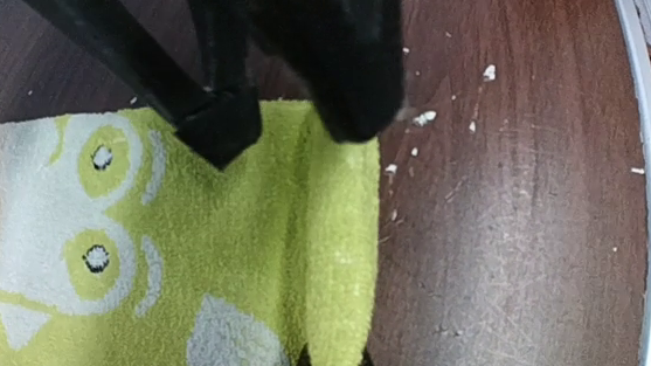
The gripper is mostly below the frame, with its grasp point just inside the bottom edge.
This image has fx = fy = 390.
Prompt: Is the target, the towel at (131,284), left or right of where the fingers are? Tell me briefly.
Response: Left, that's it.

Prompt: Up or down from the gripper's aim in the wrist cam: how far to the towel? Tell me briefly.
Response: I'd say 0.4 cm up.

